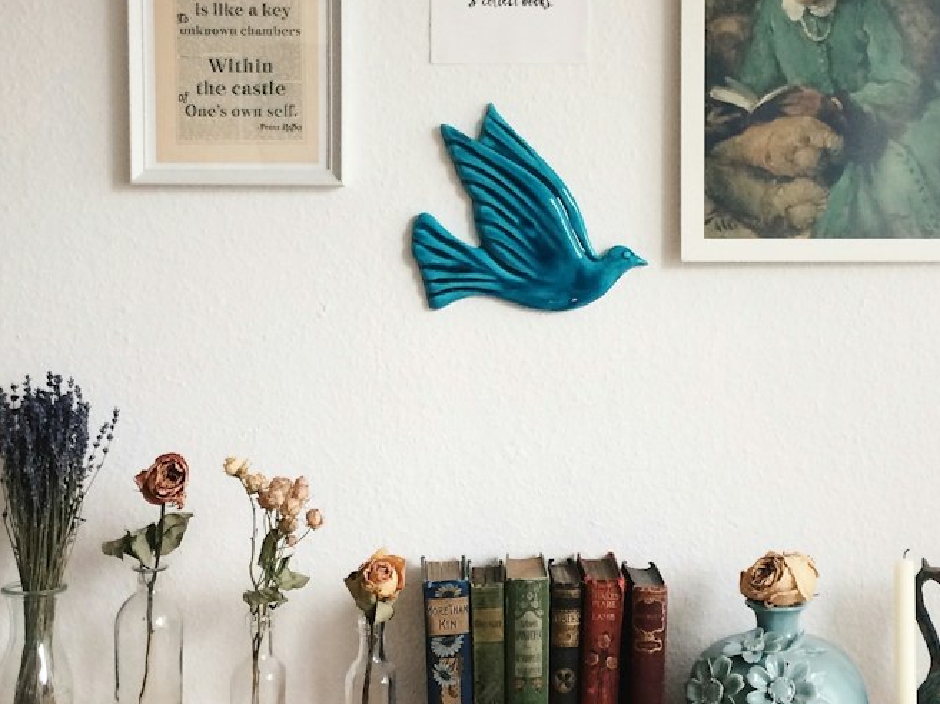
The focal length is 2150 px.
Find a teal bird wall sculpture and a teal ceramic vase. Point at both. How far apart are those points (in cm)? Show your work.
Teal bird wall sculpture: at (512, 229), depth ≈ 192.0 cm
Teal ceramic vase: at (777, 701), depth ≈ 178.4 cm
Offset across the image ≈ 44.8 cm
Depth offset = 192.0 - 178.4 = 13.6 cm
Straight-line distance = √(offset across the image² + depth offset²) = √(44.8² + 13.6²) = 46.8 cm
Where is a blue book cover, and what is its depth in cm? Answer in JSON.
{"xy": [448, 664], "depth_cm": 182.1}
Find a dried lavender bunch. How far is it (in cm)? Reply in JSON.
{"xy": [40, 527], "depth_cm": 184.2}
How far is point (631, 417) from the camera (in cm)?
193.6
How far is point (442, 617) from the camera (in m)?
1.82
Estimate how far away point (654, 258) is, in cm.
193.4
